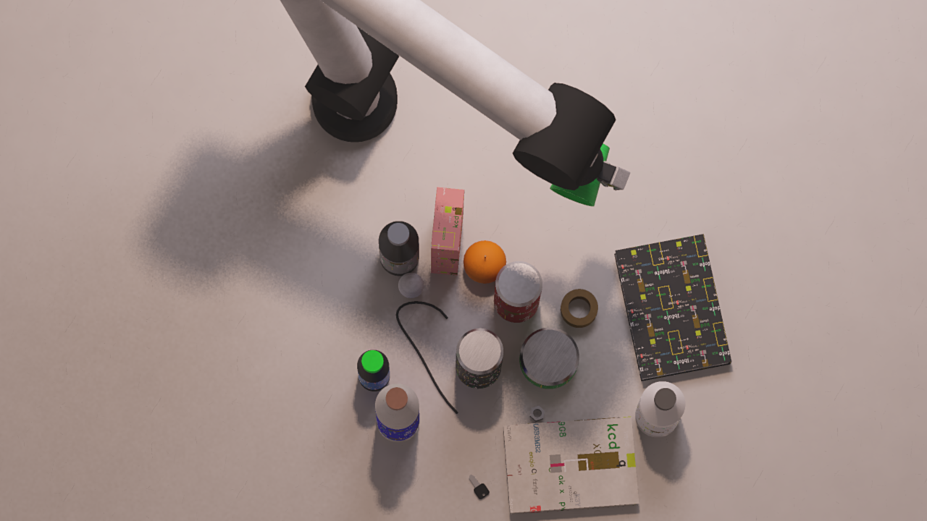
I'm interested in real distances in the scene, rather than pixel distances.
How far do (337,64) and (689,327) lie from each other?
2.105 ft

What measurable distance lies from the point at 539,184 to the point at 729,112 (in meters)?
0.30

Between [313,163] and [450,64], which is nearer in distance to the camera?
[450,64]

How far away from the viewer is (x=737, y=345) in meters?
3.93

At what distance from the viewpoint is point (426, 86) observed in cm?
400.5

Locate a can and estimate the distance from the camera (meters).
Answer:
(549,358), 3.882 meters

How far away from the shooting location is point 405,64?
13.165 ft

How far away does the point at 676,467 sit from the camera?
388.6 centimetres

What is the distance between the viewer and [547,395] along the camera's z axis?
12.816 ft

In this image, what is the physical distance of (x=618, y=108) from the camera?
400.2 cm

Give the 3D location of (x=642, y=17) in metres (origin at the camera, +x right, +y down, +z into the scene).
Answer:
(0.265, -0.360, 4.033)

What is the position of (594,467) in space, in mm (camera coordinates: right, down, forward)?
(186, 294, 3864)

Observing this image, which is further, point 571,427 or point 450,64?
point 571,427

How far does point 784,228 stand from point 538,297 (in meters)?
0.40

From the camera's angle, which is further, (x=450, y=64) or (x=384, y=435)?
(x=384, y=435)

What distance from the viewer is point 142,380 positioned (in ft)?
12.81

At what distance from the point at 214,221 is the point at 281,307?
0.530 ft

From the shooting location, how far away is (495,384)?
3.91 metres
